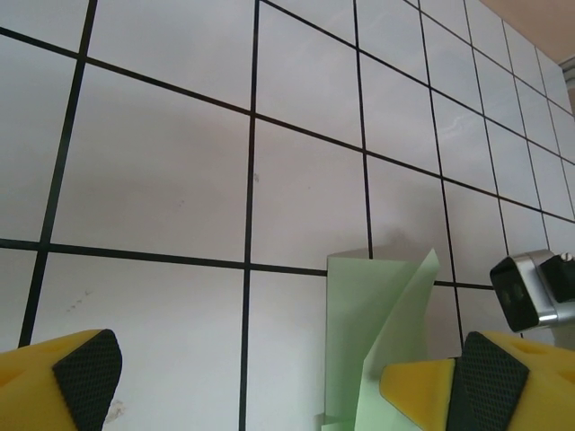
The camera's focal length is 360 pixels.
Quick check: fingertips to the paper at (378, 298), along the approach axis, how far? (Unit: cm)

13.4 centimetres

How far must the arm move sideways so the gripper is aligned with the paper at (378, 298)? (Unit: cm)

6.5 centimetres to the right

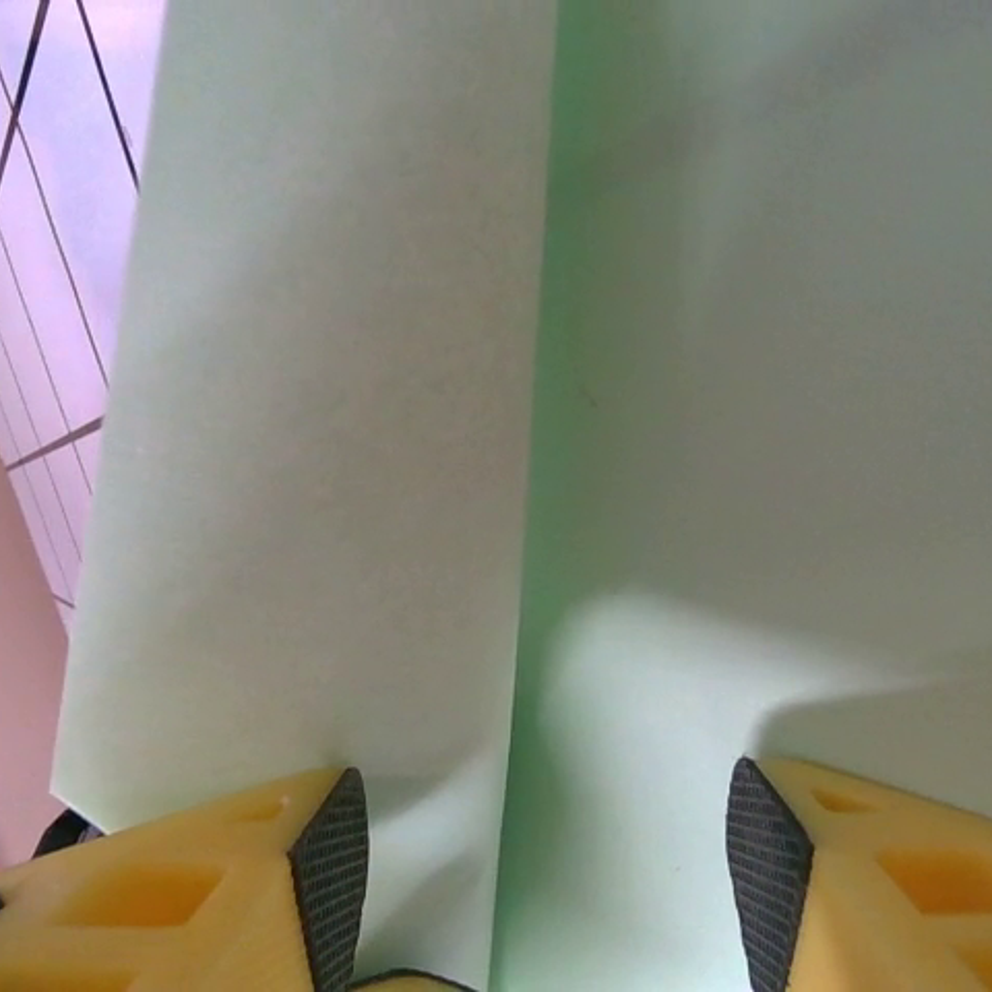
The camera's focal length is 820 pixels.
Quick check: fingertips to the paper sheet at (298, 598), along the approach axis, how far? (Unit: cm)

1.2 centimetres

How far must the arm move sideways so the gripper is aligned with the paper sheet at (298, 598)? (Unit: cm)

2.9 centimetres to the left

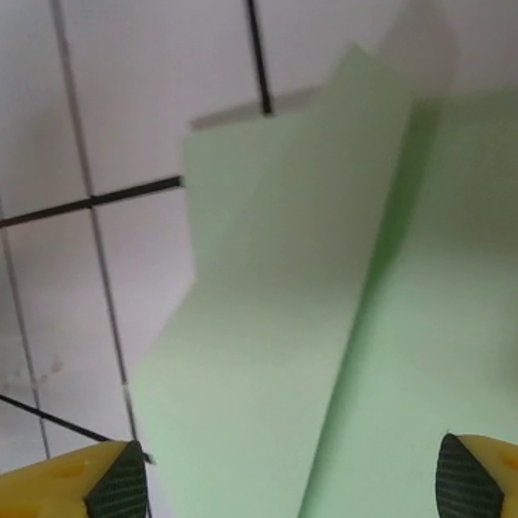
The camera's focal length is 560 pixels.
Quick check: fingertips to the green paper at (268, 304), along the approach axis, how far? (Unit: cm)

5.0 centimetres

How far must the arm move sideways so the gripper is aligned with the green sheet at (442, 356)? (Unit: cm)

3.2 centimetres to the right

